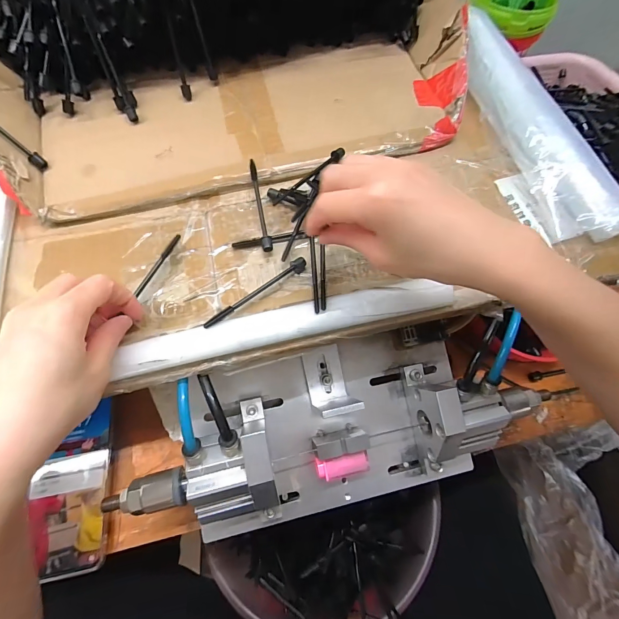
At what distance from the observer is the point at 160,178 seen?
31.4 cm

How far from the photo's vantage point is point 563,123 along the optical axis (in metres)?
0.326

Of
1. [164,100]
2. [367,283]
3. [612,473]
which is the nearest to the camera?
[367,283]

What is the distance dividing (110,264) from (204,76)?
9.30 inches

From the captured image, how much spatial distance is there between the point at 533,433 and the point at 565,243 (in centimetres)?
21.4

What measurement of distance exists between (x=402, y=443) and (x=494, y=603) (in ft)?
0.786

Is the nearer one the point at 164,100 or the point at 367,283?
the point at 367,283

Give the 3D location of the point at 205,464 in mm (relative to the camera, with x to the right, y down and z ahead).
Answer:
(-81, 120, 255)

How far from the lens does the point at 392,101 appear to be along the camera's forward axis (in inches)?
14.23

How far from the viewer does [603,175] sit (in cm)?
30.5

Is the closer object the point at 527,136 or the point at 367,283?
the point at 367,283

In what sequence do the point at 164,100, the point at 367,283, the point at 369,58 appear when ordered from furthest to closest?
1. the point at 369,58
2. the point at 164,100
3. the point at 367,283

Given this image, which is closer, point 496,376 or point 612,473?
point 496,376

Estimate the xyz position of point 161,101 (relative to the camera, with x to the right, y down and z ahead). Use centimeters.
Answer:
(-15.8, -22.2, 34.9)

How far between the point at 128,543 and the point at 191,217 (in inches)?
12.34

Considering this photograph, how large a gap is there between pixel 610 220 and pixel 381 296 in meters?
0.226

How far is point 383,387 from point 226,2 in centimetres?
39.9

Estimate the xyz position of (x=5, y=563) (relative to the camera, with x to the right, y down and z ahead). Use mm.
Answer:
(-158, 132, 170)

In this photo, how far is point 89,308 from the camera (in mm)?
201

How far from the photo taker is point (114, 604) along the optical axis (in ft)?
1.268

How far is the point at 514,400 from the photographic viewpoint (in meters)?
0.322

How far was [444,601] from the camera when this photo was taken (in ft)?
1.321

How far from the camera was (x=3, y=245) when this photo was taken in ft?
0.927
